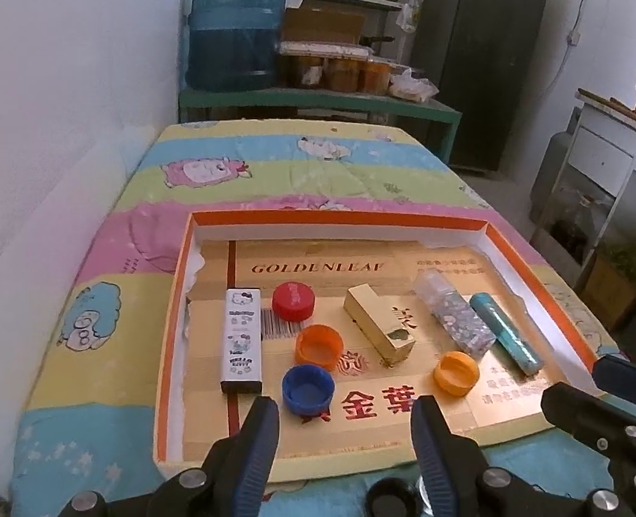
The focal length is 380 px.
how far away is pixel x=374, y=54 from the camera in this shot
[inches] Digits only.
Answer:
80.5
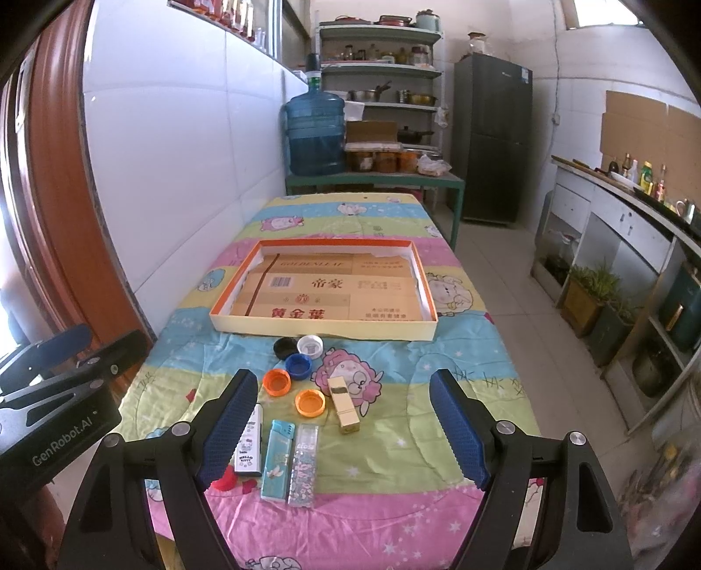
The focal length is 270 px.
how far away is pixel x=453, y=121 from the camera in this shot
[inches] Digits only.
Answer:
70.2
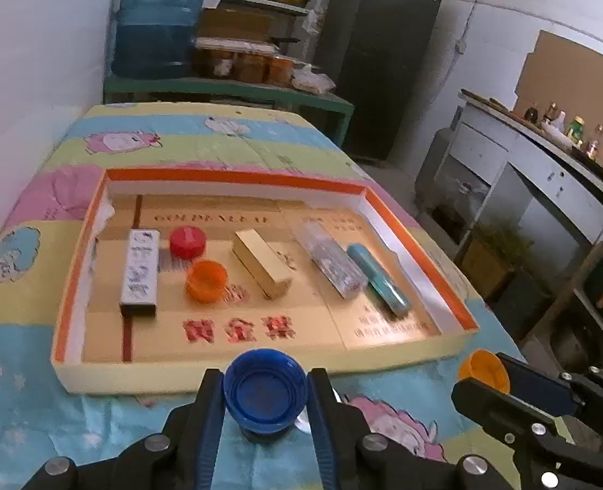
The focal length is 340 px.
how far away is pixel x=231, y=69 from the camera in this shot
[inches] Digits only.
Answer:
38.5
